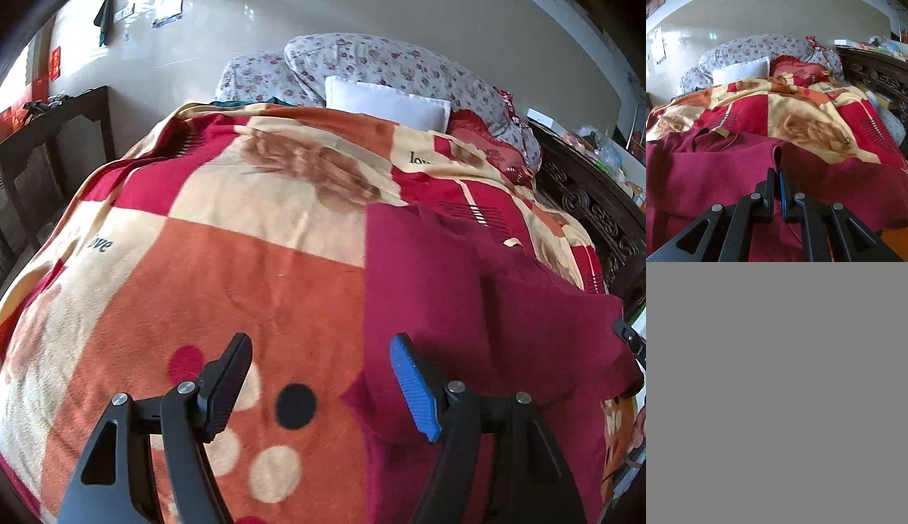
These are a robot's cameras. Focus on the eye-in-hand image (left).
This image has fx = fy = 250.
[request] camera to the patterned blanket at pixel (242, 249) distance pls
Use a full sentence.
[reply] From the lens, the patterned blanket at pixel (242, 249) is about 20.1 cm away.
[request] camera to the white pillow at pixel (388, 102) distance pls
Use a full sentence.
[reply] From the lens, the white pillow at pixel (388, 102) is about 59.0 cm away.
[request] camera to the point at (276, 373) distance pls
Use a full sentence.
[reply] From the lens, the point at (276, 373) is about 15.8 cm away.
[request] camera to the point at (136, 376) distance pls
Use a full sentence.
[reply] From the lens, the point at (136, 376) is about 13.0 cm away.
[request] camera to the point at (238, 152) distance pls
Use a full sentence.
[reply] From the lens, the point at (238, 152) is about 28.0 cm away.
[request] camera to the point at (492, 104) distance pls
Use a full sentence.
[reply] From the lens, the point at (492, 104) is about 61.5 cm away.
